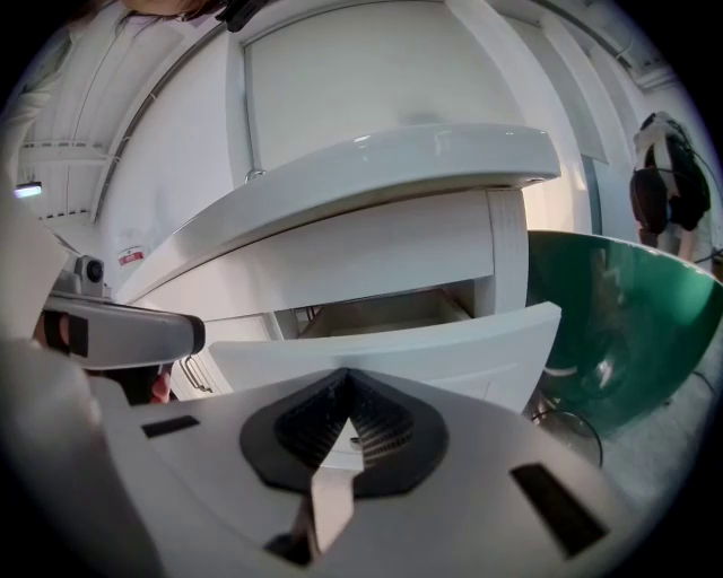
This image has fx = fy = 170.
how far away is the point at (360, 211) from the camera in this shot

15.0 centimeters

What distance is the point at (451, 259) from the camera at?

15.6 centimeters

Give an estimate of the distance between the point at (434, 241) and the point at (451, 259).

2.6 centimeters

Work out how far the point at (220, 209) is from the point at (360, 211).

14.3 centimeters

Compared with the point at (267, 281), is the point at (220, 209) farther from the camera? (Y/N)

N

From where this photo was taken, how far away is the point at (399, 192)?

12.7 centimeters

camera to the point at (434, 241) distance pls

15.3 centimeters

How far from the camera would you say the point at (253, 288) is?

18.9 centimeters

